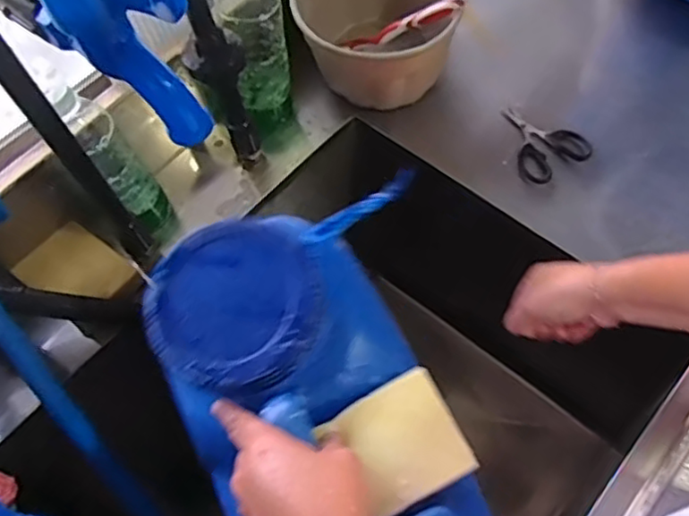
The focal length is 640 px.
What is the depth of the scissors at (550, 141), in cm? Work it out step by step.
Opposite edges: (502, 115), (592, 148)
Actual size across the view ~ 10.0 cm
Size in pixels = sqrt((592 - 502)**2 + (148 - 115)**2) = 96 px
Depth = focal length * actual size / size in pixels = 640 * 10.0 / 96 = 66.7 cm
